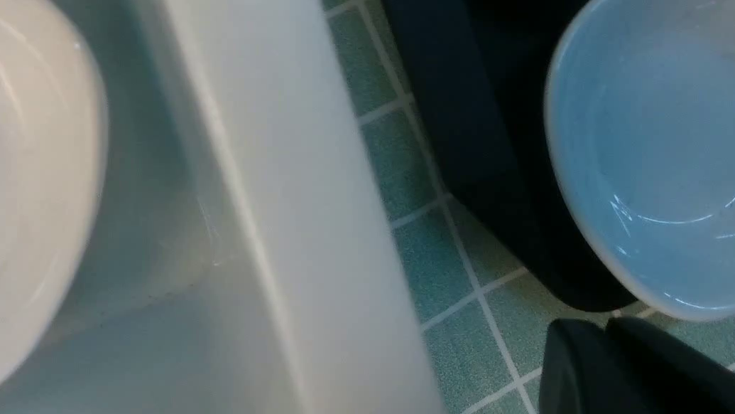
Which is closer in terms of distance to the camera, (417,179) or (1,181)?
(1,181)

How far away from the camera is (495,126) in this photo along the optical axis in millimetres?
206

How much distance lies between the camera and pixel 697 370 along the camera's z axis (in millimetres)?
96

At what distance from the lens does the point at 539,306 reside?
25.1cm

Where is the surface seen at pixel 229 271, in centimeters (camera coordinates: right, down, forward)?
(-4.9, 2.3, 22.7)

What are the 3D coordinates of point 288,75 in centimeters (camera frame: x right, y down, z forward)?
(-1.1, -1.8, 8.9)

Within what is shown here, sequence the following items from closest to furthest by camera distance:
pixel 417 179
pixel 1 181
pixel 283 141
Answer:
pixel 283 141 < pixel 1 181 < pixel 417 179

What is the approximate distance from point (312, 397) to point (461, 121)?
0.434ft

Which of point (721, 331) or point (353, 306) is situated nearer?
point (353, 306)

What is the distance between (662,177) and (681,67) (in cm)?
4.3

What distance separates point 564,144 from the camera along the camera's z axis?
22.0 centimetres

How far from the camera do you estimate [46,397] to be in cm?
20.7

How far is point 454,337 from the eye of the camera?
245 millimetres

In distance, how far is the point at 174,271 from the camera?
22.7cm

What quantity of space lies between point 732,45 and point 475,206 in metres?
0.13

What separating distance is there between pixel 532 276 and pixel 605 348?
149 mm

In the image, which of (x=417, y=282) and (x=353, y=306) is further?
(x=417, y=282)

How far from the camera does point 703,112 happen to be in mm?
253

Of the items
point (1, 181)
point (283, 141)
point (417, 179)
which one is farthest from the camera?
point (417, 179)

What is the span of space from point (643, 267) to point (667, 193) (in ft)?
0.12

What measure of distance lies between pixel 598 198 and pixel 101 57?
0.18m

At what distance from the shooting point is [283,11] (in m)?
0.09

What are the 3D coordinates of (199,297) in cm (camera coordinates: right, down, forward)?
(-6.0, 3.2, 22.7)
